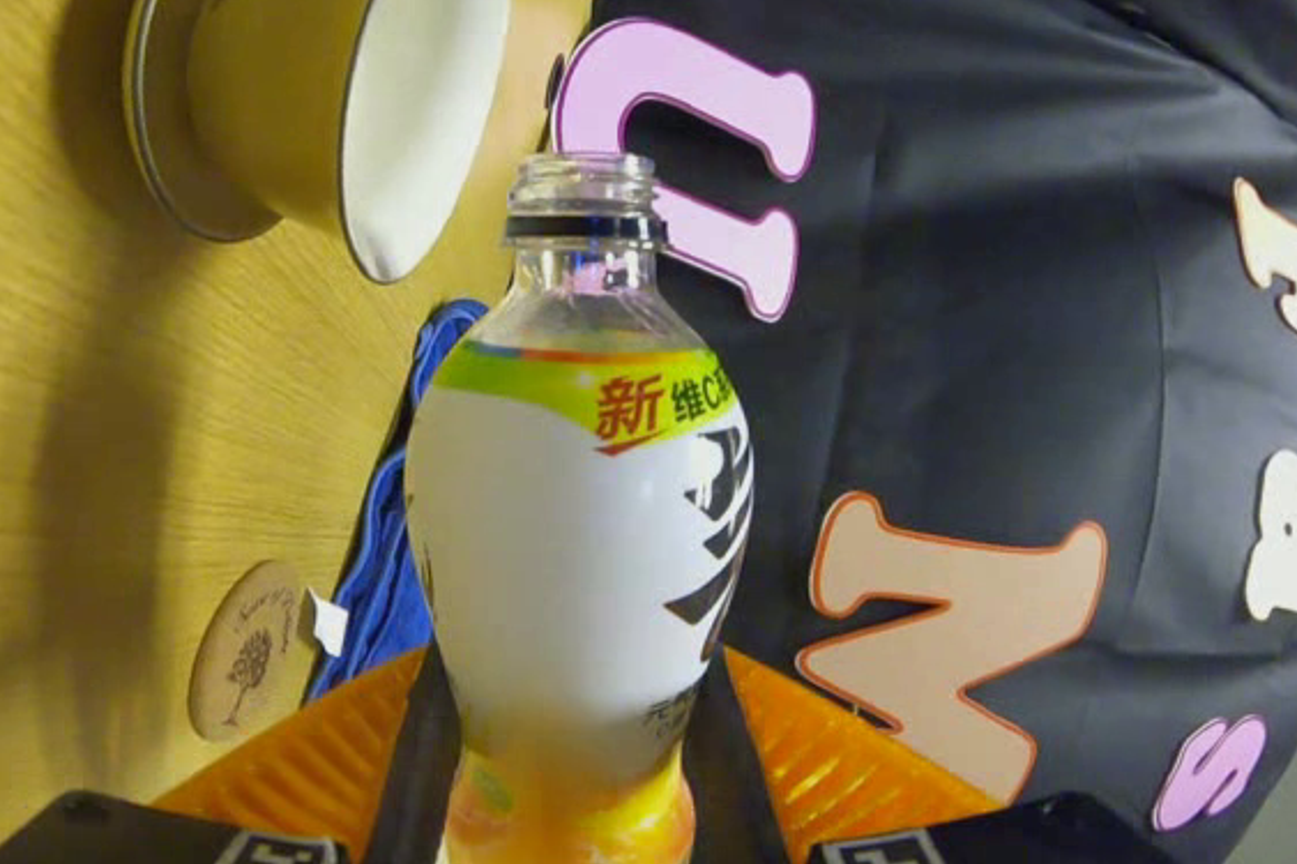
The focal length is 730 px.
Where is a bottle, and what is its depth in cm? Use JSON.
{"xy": [574, 441], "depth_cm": 10.7}
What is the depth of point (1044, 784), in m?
0.52
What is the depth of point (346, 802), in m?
0.09
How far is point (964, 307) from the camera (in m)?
0.75
